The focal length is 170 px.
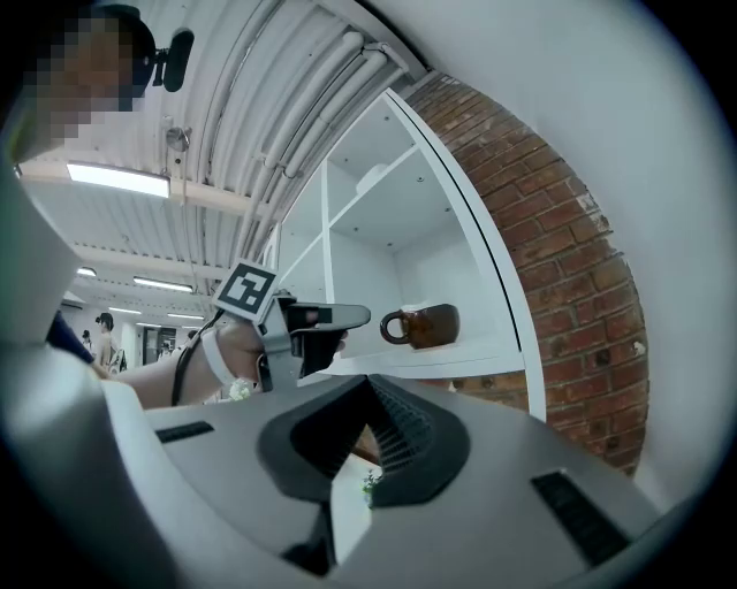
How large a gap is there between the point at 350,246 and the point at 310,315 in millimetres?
262

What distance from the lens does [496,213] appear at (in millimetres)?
402

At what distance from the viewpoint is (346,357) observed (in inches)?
12.17

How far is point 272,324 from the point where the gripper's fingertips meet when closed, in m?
0.11

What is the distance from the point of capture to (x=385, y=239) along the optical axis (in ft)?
1.55

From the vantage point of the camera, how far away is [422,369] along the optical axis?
0.617 feet

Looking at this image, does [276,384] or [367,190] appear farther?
[367,190]

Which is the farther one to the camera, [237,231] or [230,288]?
[237,231]

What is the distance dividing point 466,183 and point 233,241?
297.2 centimetres

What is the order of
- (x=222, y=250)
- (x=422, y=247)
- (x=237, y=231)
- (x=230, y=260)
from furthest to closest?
(x=230, y=260)
(x=222, y=250)
(x=237, y=231)
(x=422, y=247)

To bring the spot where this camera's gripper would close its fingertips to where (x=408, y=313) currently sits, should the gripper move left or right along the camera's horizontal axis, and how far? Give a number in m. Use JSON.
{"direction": "right", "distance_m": 0.068}

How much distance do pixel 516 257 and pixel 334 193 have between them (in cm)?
51.9

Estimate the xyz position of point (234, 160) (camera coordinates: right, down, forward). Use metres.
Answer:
(-1.239, -1.190, 1.135)

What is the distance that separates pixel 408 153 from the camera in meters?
0.24

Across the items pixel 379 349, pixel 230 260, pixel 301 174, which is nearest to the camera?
pixel 379 349

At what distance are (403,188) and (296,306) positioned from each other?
0.29m

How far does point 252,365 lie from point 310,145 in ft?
4.18

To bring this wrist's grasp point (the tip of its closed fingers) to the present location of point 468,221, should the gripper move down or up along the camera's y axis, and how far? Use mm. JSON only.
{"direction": "up", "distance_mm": 129}

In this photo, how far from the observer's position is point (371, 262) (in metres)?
0.46

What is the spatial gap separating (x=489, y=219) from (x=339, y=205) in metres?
0.39

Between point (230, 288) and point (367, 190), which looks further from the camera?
point (367, 190)

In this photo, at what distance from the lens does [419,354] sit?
7.65 inches

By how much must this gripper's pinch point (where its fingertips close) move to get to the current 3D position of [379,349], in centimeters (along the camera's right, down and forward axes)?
(3.1, 8.0, 26.7)

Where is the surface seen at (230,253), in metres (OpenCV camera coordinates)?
(-2.291, -0.594, 2.412)

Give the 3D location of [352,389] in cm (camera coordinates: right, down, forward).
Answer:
(-0.9, 5.5, 8.7)

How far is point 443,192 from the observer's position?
1.056ft

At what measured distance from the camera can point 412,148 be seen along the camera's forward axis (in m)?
0.23
